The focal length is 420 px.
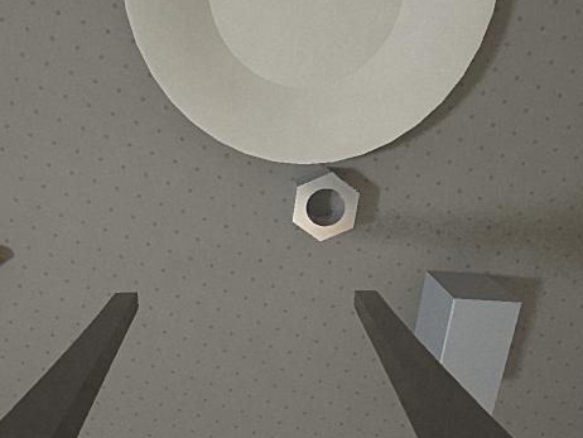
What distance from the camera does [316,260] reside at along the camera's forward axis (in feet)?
0.808

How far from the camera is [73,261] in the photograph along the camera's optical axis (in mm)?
233

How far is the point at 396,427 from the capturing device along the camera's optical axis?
286 mm

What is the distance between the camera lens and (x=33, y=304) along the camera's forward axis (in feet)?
0.783

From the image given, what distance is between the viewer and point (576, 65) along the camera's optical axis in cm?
22.8

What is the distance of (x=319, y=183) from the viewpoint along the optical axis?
21.6 cm

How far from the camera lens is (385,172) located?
23.5cm

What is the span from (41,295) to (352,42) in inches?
8.80

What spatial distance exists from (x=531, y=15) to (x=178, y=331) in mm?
254

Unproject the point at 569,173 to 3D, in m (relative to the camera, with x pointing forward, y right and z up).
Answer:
(0.245, 0.151, 0.025)

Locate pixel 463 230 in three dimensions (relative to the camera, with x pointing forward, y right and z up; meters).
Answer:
(0.249, 0.097, -0.006)

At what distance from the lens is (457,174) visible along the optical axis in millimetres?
239

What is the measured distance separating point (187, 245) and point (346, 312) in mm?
103
